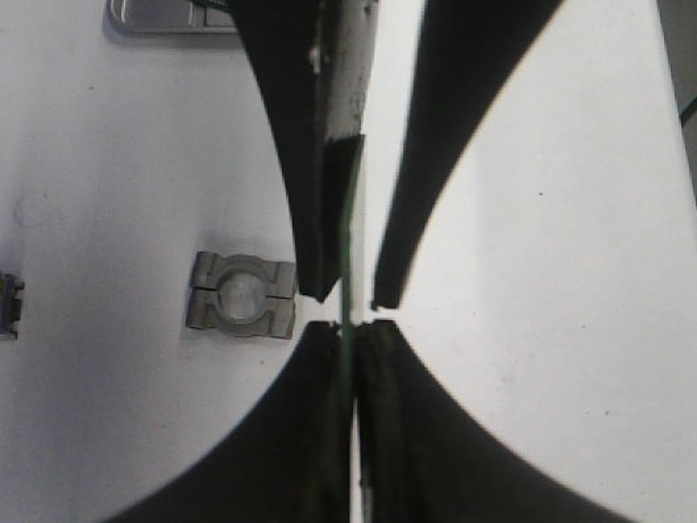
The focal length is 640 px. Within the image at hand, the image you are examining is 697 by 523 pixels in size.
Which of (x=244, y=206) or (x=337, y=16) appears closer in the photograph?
(x=337, y=16)

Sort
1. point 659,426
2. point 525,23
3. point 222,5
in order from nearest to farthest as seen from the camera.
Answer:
point 525,23 < point 659,426 < point 222,5

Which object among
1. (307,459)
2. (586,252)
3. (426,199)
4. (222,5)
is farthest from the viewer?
(222,5)

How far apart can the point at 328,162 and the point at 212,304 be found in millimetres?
207

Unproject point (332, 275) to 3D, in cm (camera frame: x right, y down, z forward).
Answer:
(-0.3, 0.3, 14.2)

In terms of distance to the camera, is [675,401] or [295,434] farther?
[675,401]

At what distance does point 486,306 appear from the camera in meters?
0.331

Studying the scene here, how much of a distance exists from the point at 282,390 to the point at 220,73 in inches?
11.97

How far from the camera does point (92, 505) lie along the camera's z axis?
1.003ft

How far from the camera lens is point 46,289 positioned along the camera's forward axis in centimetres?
33.2

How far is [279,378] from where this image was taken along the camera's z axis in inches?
4.08

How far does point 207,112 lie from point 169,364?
14.0cm

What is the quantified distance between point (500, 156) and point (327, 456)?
29.8 centimetres

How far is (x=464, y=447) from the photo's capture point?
79mm

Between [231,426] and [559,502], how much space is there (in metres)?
0.266

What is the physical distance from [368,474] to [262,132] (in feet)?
0.939

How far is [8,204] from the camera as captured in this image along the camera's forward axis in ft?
1.132

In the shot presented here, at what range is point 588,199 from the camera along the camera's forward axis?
34.6 centimetres

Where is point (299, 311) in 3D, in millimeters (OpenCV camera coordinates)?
(-25, 25, 329)

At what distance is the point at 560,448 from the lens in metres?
0.313

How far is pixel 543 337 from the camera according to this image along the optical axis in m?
0.327

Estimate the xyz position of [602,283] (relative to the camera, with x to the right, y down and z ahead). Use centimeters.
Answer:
(13.0, 1.1, 33.4)

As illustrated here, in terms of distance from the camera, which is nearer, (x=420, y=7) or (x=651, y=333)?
(x=651, y=333)
